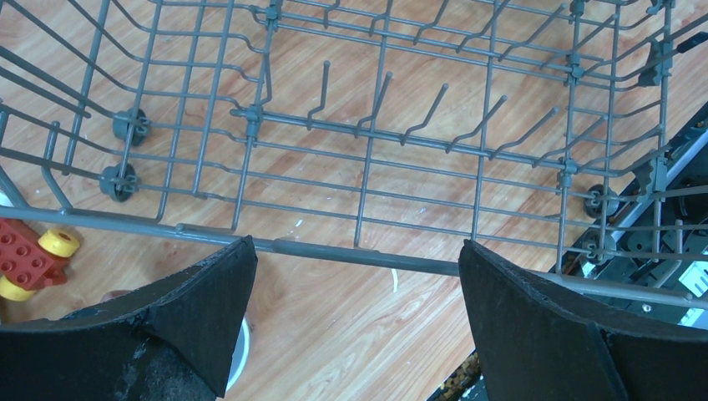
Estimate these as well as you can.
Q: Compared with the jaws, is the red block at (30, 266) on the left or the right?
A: left
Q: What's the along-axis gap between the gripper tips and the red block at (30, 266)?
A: 65 mm
